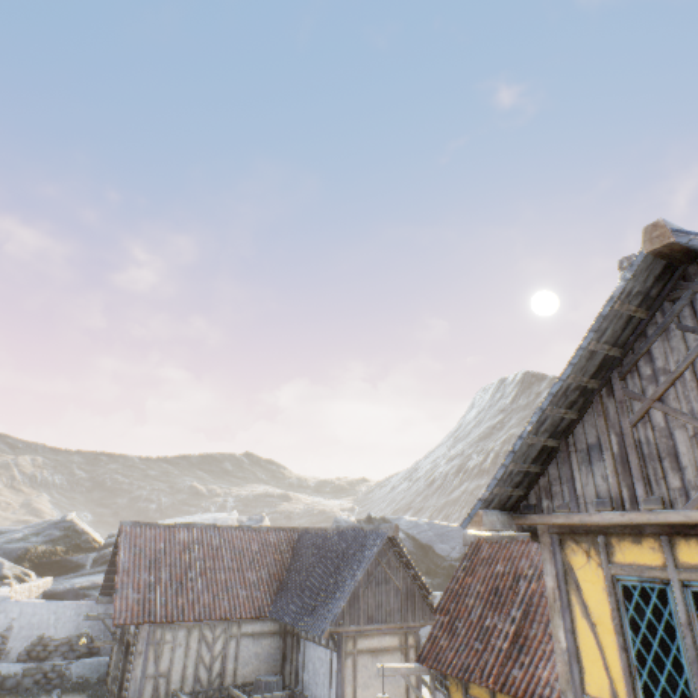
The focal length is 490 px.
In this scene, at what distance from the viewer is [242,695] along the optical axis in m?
16.3

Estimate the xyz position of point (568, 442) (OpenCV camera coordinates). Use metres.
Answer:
(2.94, 1.22, 6.73)

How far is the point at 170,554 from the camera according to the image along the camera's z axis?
19.5m

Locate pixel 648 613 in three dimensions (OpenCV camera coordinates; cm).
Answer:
(336, 294, 582)

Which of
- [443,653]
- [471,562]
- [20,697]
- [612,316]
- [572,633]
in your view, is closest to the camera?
[612,316]

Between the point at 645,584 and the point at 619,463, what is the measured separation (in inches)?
52.3

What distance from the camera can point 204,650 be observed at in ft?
58.0

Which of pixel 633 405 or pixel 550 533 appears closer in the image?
pixel 633 405

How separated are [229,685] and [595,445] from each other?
54.6 ft

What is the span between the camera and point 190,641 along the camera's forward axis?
17.6 metres

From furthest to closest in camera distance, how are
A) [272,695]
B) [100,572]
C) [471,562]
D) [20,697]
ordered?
[100,572]
[20,697]
[272,695]
[471,562]

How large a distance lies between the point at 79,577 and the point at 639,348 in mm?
36967

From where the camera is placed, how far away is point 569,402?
6446mm

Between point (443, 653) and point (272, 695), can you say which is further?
point (272, 695)

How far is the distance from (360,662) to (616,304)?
1488cm

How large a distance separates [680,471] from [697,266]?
232 centimetres

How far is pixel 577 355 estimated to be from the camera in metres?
6.06

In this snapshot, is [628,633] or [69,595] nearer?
[628,633]

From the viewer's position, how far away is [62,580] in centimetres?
3212

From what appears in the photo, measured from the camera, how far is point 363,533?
18613 millimetres

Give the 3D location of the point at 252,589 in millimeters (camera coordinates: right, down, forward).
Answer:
(-3746, 9161, 19606)

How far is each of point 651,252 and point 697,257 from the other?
1.91 feet

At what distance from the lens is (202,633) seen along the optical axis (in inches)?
700
